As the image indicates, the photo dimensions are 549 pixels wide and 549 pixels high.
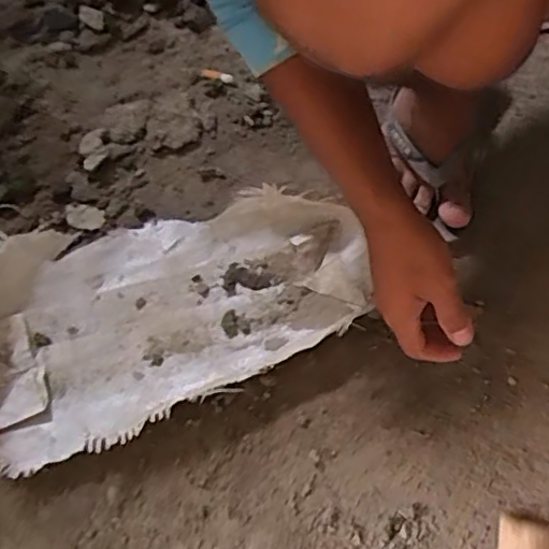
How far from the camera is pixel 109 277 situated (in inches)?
25.38

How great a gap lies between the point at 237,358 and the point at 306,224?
6.15 inches

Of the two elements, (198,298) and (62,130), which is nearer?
(198,298)

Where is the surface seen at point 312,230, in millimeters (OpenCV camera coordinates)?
(40, -44, 657)

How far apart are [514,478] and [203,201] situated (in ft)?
1.351

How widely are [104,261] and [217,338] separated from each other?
0.135 meters

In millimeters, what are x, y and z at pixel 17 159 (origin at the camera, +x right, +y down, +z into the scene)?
(-259, -116, 698)

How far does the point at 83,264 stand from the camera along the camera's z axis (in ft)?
2.124

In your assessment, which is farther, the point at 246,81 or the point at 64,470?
the point at 246,81

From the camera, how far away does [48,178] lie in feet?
2.272

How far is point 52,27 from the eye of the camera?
80.4 cm

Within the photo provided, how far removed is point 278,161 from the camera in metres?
0.708

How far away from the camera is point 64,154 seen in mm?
713

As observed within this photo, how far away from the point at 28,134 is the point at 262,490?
1.483ft

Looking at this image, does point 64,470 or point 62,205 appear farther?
point 62,205

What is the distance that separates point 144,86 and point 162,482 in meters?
0.449

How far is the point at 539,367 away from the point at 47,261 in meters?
0.482

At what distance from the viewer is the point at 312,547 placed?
1.758 feet

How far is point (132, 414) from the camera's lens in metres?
0.581

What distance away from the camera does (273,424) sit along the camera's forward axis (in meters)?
0.584

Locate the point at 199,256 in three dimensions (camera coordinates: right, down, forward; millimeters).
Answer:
(-73, -17, 654)

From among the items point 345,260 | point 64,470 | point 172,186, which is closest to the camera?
point 64,470

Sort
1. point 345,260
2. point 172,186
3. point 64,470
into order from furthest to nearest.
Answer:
1. point 172,186
2. point 345,260
3. point 64,470
